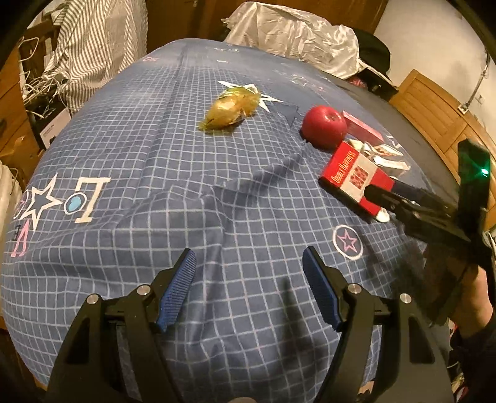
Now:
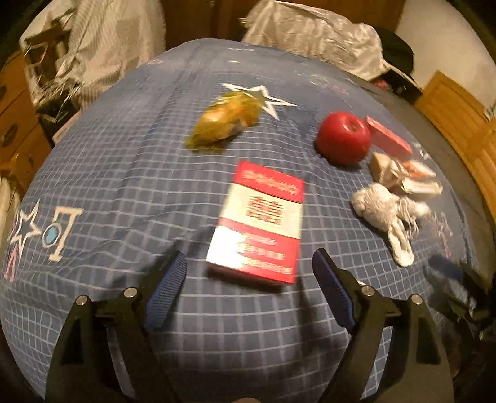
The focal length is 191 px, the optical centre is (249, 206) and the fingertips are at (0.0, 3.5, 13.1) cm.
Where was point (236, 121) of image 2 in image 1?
[240, 111]
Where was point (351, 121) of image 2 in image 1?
[330, 113]
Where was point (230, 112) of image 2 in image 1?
[236, 103]
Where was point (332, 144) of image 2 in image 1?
[315, 131]
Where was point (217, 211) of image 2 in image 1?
[236, 175]
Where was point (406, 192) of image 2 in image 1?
[376, 165]
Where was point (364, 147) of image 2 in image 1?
[341, 133]
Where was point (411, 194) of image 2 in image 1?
[381, 167]
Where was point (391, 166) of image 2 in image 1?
[364, 147]
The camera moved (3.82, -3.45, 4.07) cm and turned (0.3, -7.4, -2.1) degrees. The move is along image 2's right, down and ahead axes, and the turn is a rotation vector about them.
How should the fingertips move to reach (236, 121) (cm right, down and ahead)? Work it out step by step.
In image 1: (240, 111)
Lens distortion: small
With the camera's turn undone = (240, 111) rotated by (-0.3, 7.4, 2.1) degrees = (268, 112)
Disparity in x = 268 - 236 = 32 px
Pixels from centre = 268 - 249 = 19 px
Depth = (focal length * move right - pixels from centre * move ahead) / disparity = (191 * 3.82 - 19 * 4.07) / 32 = (729.62 - 77.33) / 32 = 652.29 / 32 = 20.4 cm
Right of the camera ~ -1.5 cm
Down from the camera ~ -9.8 cm
Offset = (right, down, depth) - fingertips = (-1.5, -9.8, 20.4) - (0.0, 3.5, 13.1) = (-1.5, -13.3, 7.3) cm
Between the fingers? no
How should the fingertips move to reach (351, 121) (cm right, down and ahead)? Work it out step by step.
In image 1: (330, 113)
Lens distortion: large, but it mostly cancels out here
With the camera's turn undone = (330, 113) rotated by (-0.3, 7.4, 2.1) degrees = (364, 112)
Disparity in x = 364 - 351 = 13 px
Pixels from centre = 364 - 249 = 115 px
Depth = (focal length * move right - pixels from centre * move ahead) / disparity = (191 * 3.82 - 115 * 4.07) / 13 = (729.62 - 468.05) / 13 = 261.57 / 13 = 20.1 cm
Right of the camera ~ 12.9 cm
Down from the camera ~ -10.8 cm
Offset = (right, down, depth) - fingertips = (12.9, -10.8, 20.1) - (0.0, 3.5, 13.1) = (12.9, -14.3, 7.0) cm
Between the fingers? no
